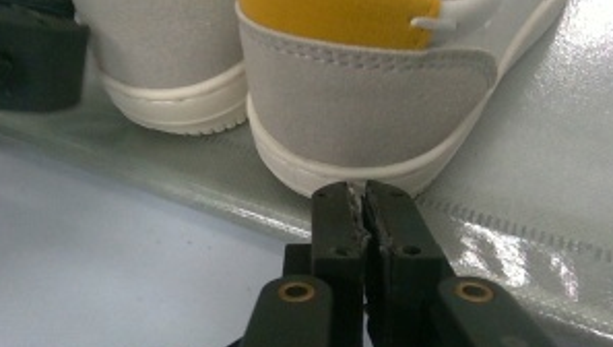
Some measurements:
What distance is pixel [494, 234] from the camera at? -> 10.1 cm
Estimate how far from the lens pixel [131, 188] is. -> 14.7 cm
Between pixel [21, 96] and pixel [494, 234], how far is it? -> 11.9 cm
Guess how far pixel [23, 269] is from the lens. -> 13.7 cm
How far off is pixel [219, 40] from whoever took this picture? -> 12.8 cm
What's the camera's distance to pixel [67, 215]? -> 14.5 cm
Pixel [409, 56] is how far from the camera? -> 9.1 cm
pixel [21, 96] further than 22 cm from cam -> no
